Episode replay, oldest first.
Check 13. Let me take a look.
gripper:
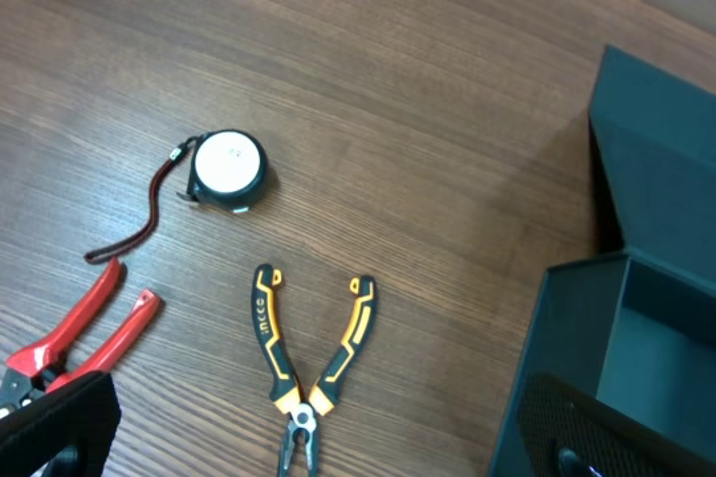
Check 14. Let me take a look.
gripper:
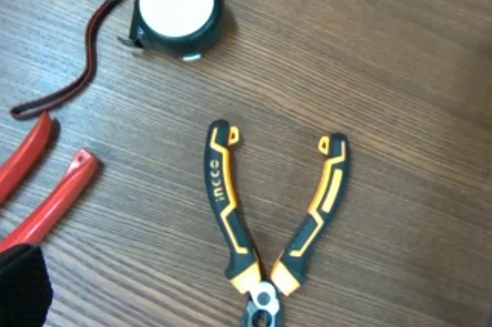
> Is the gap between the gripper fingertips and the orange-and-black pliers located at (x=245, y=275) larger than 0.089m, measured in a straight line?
yes
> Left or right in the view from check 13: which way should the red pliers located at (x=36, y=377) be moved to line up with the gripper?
right
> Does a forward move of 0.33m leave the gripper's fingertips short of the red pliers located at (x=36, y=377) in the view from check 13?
no
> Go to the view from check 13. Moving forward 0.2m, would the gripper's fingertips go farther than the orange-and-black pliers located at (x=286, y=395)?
yes
